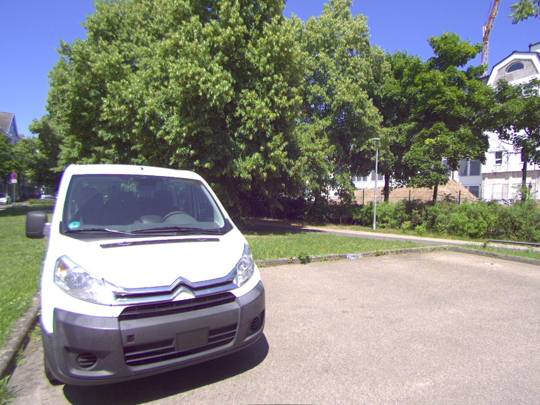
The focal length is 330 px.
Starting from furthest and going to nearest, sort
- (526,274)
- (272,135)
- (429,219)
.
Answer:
(429,219) > (272,135) > (526,274)

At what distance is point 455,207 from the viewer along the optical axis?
15678 millimetres

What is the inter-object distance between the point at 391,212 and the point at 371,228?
2.36m

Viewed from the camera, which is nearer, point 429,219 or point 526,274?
point 526,274

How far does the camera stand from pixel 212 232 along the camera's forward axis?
3825mm

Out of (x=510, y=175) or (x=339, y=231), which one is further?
(x=510, y=175)

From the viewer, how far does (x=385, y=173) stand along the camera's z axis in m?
22.1

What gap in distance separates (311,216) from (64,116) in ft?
47.9

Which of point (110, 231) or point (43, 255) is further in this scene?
point (110, 231)

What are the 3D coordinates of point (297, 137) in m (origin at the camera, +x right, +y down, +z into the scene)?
(1.23, -2.78, 14.88)

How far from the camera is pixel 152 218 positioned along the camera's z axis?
462 centimetres

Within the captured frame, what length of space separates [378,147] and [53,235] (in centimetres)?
1758

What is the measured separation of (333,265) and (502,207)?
9717 mm

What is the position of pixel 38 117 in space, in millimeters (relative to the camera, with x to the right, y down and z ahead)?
(-22755, -8019, 33794)

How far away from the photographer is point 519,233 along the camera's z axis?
13.0 m

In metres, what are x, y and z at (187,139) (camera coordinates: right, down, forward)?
(-3.05, -2.25, 12.48)

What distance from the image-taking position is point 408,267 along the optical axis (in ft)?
25.8

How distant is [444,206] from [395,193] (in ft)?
64.5

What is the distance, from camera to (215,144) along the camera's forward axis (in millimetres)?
12533

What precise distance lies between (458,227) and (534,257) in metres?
8.18

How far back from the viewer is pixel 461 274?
23.3 feet

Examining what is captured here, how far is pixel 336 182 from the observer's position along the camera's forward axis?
18402mm

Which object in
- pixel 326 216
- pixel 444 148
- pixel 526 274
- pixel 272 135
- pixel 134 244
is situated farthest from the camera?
pixel 326 216
